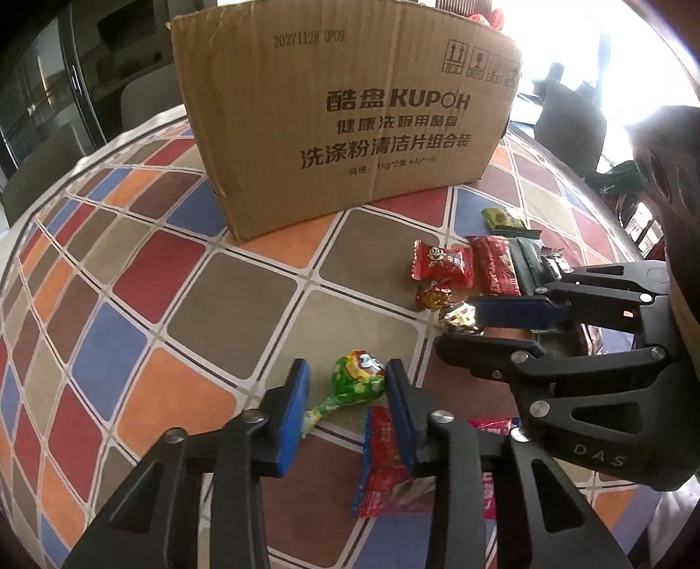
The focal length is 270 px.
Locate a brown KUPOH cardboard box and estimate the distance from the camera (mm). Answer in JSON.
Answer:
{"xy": [350, 117], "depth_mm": 127}

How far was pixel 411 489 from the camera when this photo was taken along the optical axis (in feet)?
0.291

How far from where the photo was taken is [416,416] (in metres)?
0.078

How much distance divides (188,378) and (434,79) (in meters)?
0.221

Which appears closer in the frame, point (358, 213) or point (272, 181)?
point (272, 181)

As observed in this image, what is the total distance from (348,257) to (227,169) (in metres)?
0.091

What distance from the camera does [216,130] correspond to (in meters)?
0.100

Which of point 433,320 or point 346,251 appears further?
point 346,251

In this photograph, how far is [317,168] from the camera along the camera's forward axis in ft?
0.489

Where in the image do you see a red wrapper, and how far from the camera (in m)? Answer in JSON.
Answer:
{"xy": [385, 465], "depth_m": 0.096}

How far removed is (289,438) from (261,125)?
0.438 feet

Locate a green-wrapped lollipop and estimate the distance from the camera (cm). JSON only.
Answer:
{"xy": [356, 376], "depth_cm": 11.0}

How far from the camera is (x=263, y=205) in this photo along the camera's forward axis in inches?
6.06

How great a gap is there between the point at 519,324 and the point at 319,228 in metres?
0.140

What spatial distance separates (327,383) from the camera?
128mm

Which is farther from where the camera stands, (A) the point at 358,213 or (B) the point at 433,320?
(A) the point at 358,213

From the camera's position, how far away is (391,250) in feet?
0.575

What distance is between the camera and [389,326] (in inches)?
5.75

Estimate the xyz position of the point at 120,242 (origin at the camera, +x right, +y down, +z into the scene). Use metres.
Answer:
(-0.207, -0.041, 0.177)

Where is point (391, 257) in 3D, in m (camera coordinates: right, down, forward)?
(0.027, -0.017, 0.172)

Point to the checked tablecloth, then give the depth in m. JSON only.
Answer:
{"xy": [130, 307], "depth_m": 0.144}
